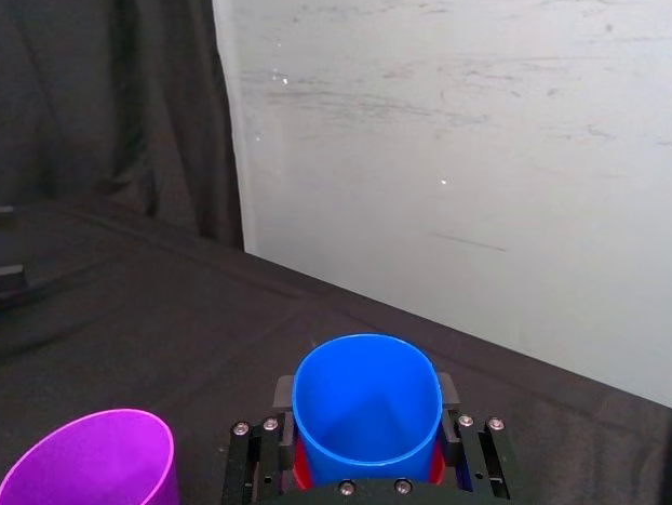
Taking the surface at (569, 440) as the closer one, how much farther is the surface at (591, 154) (centimeters)? A rough figure will do. Leave out the unit.

25

Determine the distance from the surface at (643, 358) to the surface at (279, 372). Report lengths in centimeters. A rough figure will do. Leave out the unit.

52

Could you tell me how far apart the surface at (569, 440) and the surface at (586, 223) really are (centimeters)? A rough figure will do. Leave out the unit.

37

Depth reading at the surface at (279, 372) (centimeters)? A rough figure will do. Leave out the unit.

34

Let me know the depth of the surface at (169, 242). Report lengths in centimeters. A rough figure will do. Leave out the unit.

57

